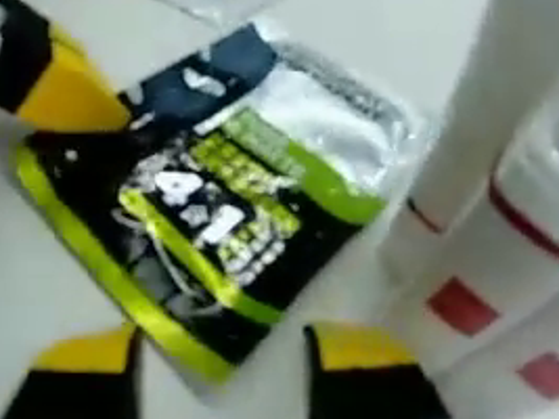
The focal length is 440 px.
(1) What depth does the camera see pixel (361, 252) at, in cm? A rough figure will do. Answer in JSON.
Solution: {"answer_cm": 16}
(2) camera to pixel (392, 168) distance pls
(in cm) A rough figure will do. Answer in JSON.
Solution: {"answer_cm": 18}
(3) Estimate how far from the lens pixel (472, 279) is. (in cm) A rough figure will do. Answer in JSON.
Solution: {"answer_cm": 9}
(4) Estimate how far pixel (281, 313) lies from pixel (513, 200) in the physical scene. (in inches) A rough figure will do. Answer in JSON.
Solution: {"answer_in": 3}
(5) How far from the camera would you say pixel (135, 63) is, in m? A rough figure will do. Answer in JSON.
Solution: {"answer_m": 0.20}
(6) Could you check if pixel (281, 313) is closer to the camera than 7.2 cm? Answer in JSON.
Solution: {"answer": false}
